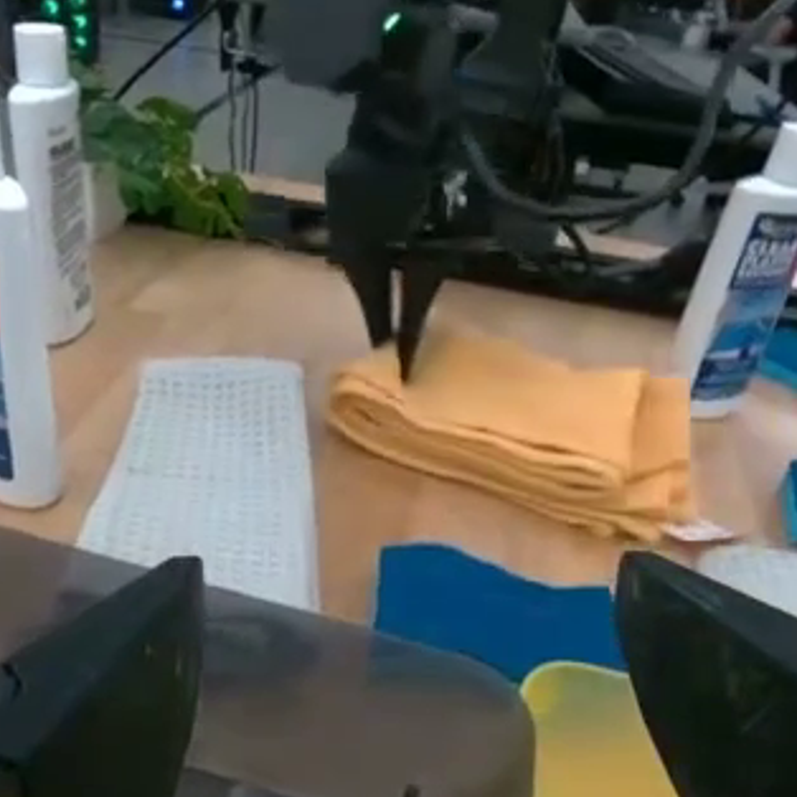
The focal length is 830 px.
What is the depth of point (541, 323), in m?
0.619
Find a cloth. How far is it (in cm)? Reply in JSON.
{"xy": [564, 437], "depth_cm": 43.2}
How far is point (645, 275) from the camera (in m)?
0.653
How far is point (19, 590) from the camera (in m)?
0.260
